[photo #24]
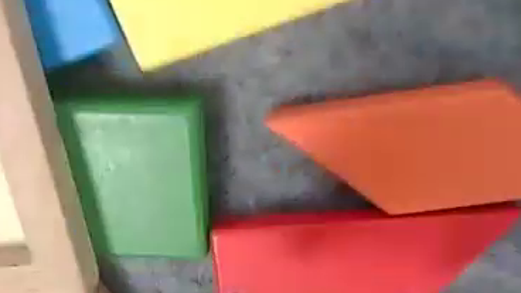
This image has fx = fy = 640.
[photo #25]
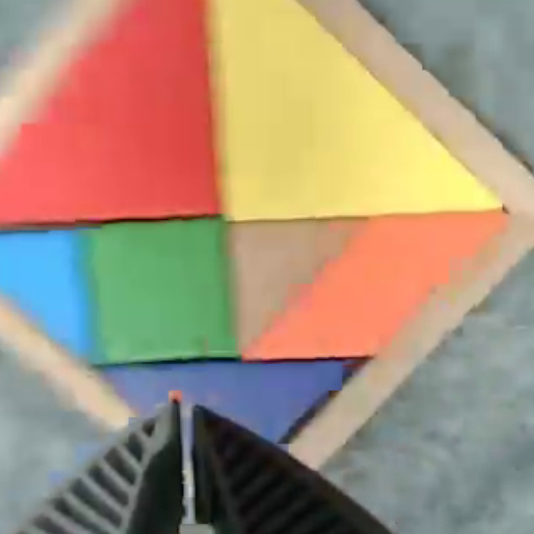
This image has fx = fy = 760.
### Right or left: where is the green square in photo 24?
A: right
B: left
B

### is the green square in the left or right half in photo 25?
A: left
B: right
A

